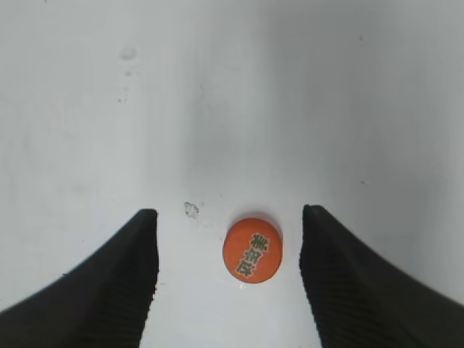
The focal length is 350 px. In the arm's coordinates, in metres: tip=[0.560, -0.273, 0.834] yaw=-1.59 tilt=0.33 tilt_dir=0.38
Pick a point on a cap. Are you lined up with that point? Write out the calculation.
Cap: pixel (253, 250)
Spot straight below the gripper: (243, 199)
Error right in the picture ≈ 0.006 m
Error up in the picture ≈ -0.021 m
Picture right, in the arm's axes = (cos(yaw), sin(yaw)) = (cos(-1.59), sin(-1.59)) = (-0.019, -1.000)
Picture up, in the arm's axes = (-sin(yaw), cos(yaw)) = (1.000, -0.019)
Move = error right × picture right + error up × picture up = 0.006 × (-0.019, -1.000) + (-0.021) × (1.000, -0.019) = (-0.021, -0.006) m
Goal = tip + move = (0.560, -0.273) + (-0.021, -0.006) = (0.539, -0.279) m
Length of the move = √((-0.021)² + (-0.006)²) = 0.022 m
Lined up (within 0.02 m)? 0.022 ≥ 0.02, so no
